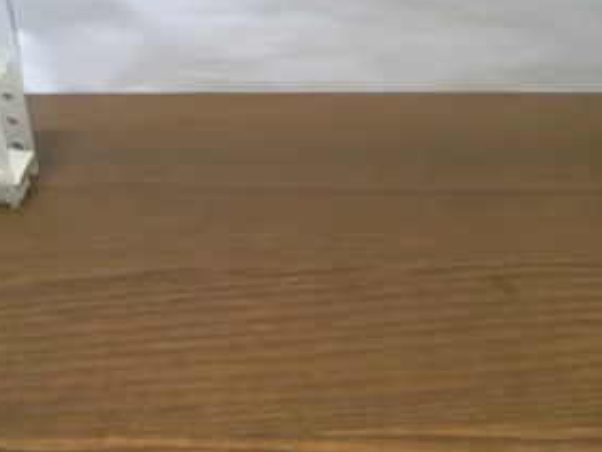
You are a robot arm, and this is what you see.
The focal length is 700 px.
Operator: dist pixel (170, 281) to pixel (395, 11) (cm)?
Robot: 33.1
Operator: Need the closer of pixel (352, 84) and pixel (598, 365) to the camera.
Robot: pixel (598, 365)
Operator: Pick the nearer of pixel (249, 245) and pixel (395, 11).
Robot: pixel (249, 245)
